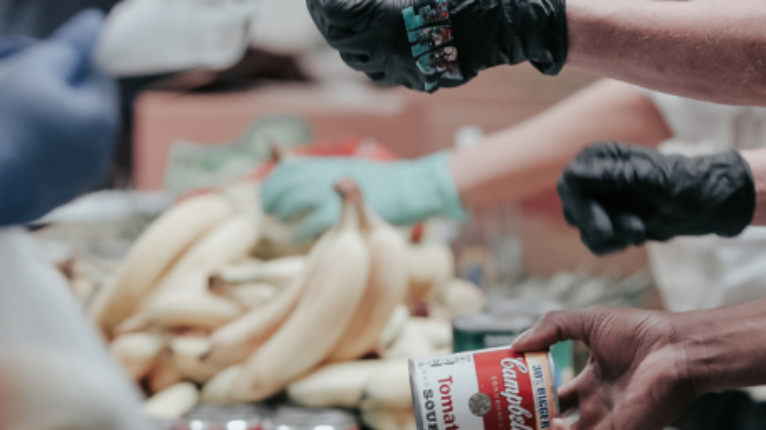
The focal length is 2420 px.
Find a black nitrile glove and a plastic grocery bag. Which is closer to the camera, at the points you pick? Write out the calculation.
Black nitrile glove: at (435, 22), depth ≈ 175.5 cm
Plastic grocery bag: at (27, 415), depth ≈ 133.1 cm
Compare the depths: 133.1 < 175.5
Answer: plastic grocery bag
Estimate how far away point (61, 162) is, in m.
1.312
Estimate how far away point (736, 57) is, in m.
1.815
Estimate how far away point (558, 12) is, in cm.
178.2
